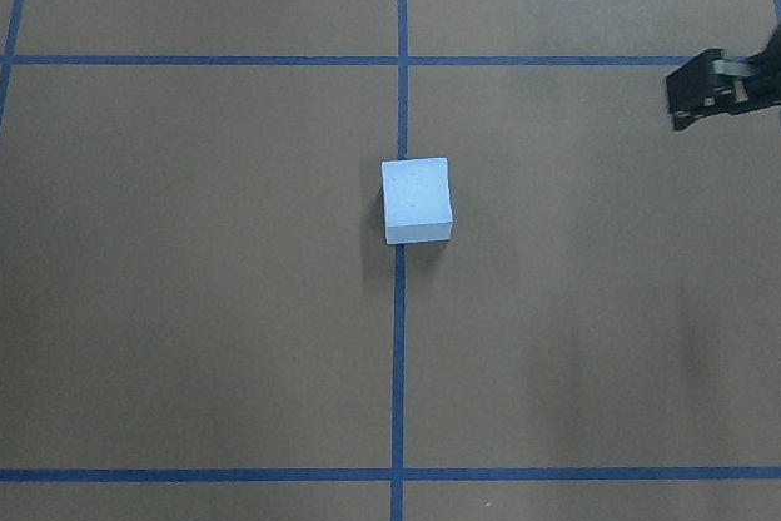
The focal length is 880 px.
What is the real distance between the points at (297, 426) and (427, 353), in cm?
13.1
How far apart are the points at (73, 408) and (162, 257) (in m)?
0.15
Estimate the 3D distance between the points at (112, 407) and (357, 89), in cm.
37.7
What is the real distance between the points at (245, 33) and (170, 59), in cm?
8.1
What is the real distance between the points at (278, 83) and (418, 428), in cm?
36.6
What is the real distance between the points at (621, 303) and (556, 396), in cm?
10.7
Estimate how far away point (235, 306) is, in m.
0.81
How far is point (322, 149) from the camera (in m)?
0.86
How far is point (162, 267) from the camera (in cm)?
82.0
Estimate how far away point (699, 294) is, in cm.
81.9
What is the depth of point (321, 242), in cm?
82.7
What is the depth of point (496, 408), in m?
0.78
